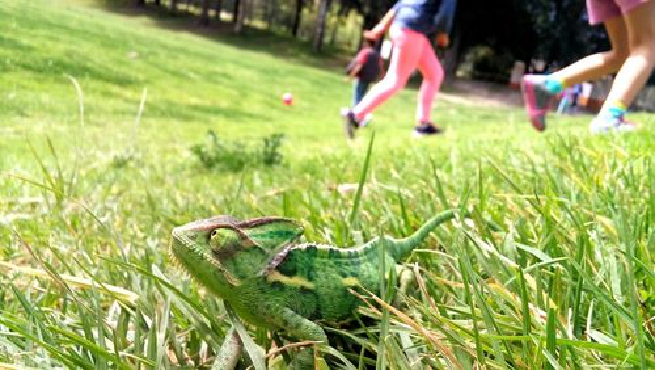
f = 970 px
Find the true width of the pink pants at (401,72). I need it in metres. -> 0.26
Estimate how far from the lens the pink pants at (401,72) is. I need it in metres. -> 4.80
